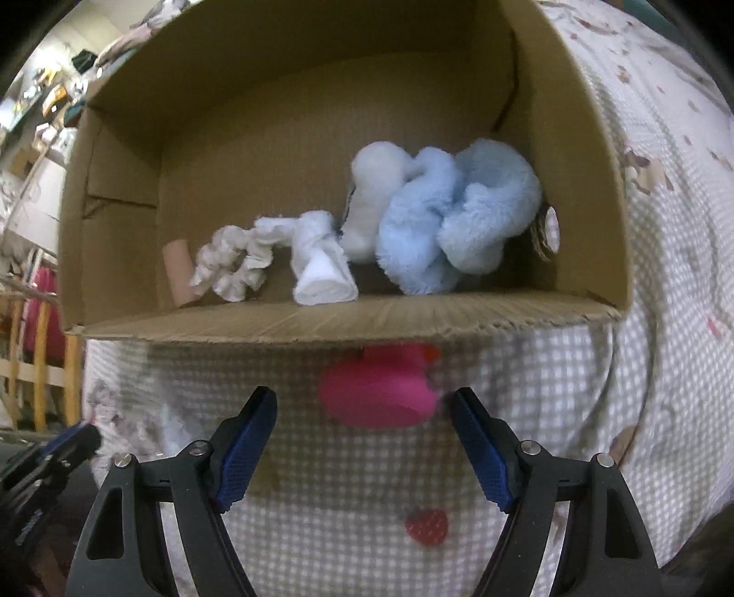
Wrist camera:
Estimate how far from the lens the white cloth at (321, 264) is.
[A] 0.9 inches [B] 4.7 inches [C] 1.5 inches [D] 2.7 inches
B

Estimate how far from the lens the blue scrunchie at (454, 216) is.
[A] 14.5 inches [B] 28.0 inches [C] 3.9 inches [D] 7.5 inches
C

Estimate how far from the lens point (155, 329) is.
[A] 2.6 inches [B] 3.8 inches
B

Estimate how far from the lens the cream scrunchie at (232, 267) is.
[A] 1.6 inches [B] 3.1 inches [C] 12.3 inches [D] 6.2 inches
D

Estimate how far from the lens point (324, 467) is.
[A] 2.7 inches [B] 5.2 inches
B

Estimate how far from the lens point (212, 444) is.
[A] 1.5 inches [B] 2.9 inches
B

